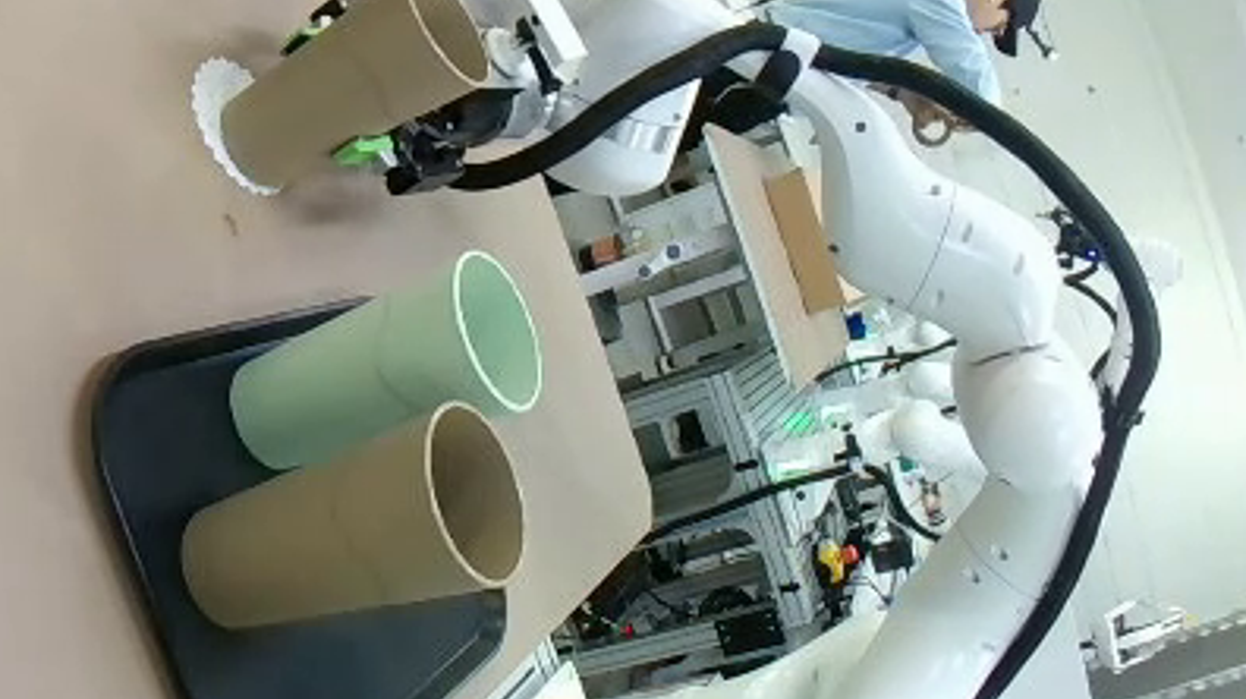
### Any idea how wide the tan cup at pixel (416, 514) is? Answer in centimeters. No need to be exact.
7 cm wide.

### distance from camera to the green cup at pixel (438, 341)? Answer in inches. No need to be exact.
The camera is 22 in from the green cup at pixel (438, 341).

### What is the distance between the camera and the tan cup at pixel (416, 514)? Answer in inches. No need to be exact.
The tan cup at pixel (416, 514) sits about 19 in away.

